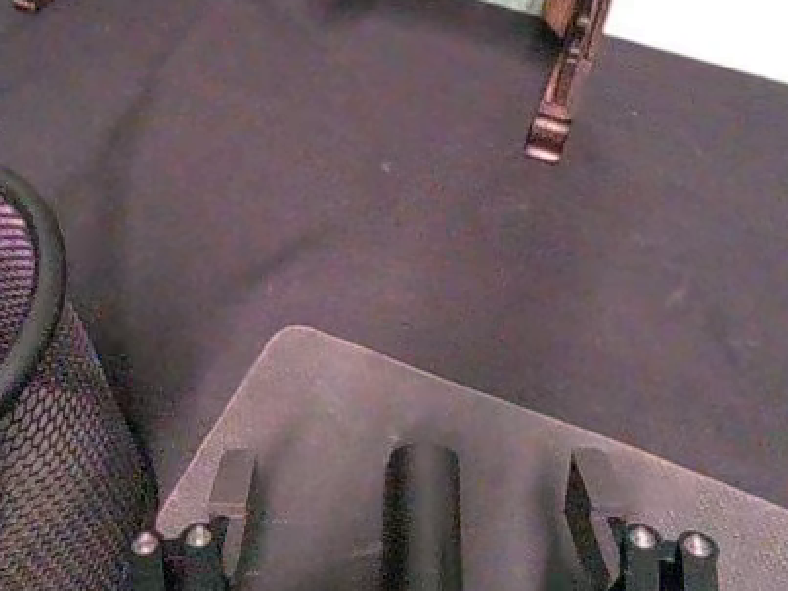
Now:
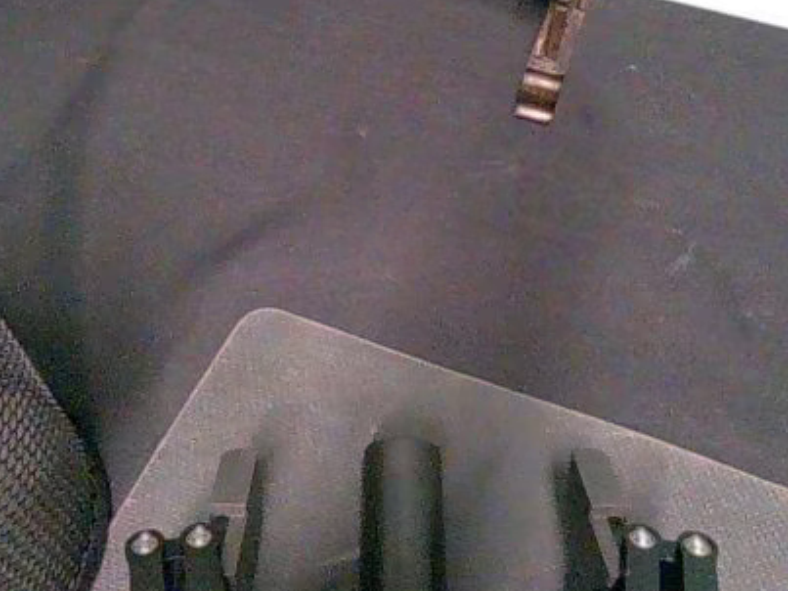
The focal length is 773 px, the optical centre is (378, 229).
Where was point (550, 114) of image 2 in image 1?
[558, 155]
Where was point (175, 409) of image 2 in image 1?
[214, 415]
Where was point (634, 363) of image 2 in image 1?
[631, 385]
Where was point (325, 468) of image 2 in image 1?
[351, 471]
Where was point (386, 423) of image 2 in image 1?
[406, 431]
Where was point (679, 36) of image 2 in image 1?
[678, 85]
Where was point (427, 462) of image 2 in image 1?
[444, 468]
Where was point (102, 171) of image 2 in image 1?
[146, 195]
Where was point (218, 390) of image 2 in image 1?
[253, 398]
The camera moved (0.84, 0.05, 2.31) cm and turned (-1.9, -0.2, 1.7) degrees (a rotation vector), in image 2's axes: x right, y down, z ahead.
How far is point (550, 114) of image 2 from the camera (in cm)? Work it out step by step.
Match in image 1: (558, 155)
Lens distortion: small
Corrected for the turn = (558, 155) rotated by (1.9, 0.2, -1.7) degrees = (559, 124)
Shift in y = 124 - 114 = 10 px
Pixels from centre = 124 - 229 = -105 px
Depth = (focal length × move down - pixels from centre × move ahead) / shift = (773 × 0.05 - (-105) × 2.31) / 10 = (38.65 - (-242.55)) / 10 = 281.2 / 10 = 28.1 cm
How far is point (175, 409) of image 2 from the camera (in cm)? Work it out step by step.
Match in image 1: (214, 415)
Lens distortion: small
Corrected for the turn = (214, 415) rotated by (1.9, 0.2, -1.7) degrees = (223, 393)
Shift in x = 223 - 175 = 48 px
Pixels from centre = 223 - 378 = -155 px
Depth = (focal length × move right - pixels from centre × move ahead) / shift = (773 × 0.84 - (-155) × 2.31) / 48 = (649.32 - (-358.05)) / 48 = 1007.37 / 48 = 21.0 cm
